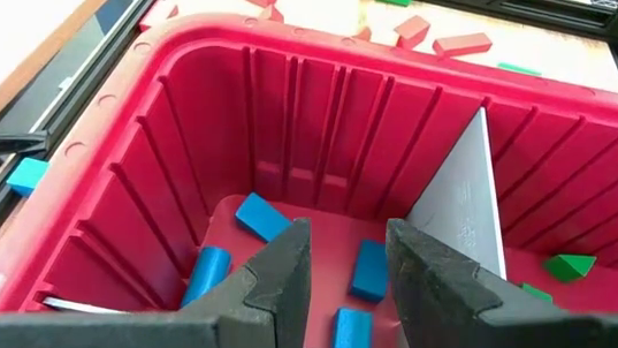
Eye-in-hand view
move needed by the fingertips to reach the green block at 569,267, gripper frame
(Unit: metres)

0.236 metres right, 0.157 metres down, 0.208 metres forward.

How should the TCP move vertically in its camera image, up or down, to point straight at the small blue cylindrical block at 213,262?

Down.

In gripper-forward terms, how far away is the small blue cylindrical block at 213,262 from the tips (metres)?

0.180 metres.

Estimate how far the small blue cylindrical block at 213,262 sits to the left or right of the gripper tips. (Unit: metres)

0.099 metres left.

